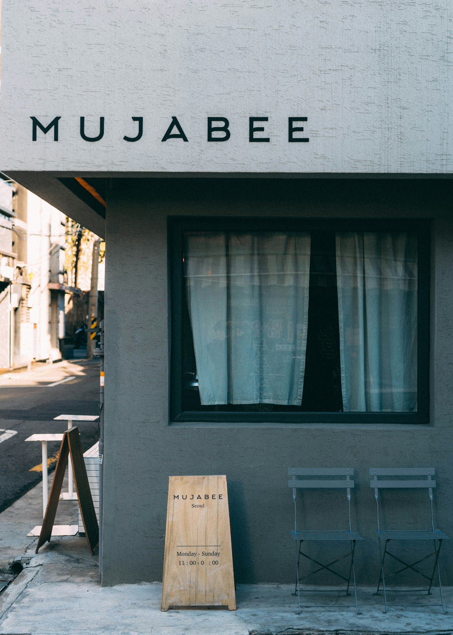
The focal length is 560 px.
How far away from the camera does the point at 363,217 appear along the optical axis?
4344mm

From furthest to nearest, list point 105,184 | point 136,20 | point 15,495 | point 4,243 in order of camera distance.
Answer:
point 4,243
point 15,495
point 105,184
point 136,20

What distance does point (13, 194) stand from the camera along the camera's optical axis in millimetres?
24297

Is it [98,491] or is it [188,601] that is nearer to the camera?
[188,601]

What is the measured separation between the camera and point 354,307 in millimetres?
4539

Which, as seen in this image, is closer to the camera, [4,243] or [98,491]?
[98,491]

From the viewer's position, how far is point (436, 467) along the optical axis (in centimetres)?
426

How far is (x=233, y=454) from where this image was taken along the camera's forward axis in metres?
4.25

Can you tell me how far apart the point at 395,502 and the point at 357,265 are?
1.86 meters

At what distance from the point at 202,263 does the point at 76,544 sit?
2802 mm

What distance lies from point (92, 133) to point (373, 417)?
297 centimetres

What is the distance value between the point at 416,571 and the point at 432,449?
89cm

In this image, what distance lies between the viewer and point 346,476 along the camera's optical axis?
4.24 metres

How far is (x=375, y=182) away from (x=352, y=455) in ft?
6.90

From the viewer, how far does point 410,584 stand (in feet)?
13.8

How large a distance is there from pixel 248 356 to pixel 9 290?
20.0 m

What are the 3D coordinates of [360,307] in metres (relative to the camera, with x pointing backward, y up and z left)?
(-4.54, 0.08, -1.09)

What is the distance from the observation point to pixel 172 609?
3.81m

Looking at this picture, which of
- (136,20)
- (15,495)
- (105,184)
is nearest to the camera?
(136,20)

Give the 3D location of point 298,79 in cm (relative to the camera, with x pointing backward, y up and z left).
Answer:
(-381, 162, -49)

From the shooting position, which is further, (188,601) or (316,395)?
(316,395)

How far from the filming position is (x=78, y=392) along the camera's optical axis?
51.3ft

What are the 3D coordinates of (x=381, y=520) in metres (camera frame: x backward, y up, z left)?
(-4.24, -1.54, -1.18)
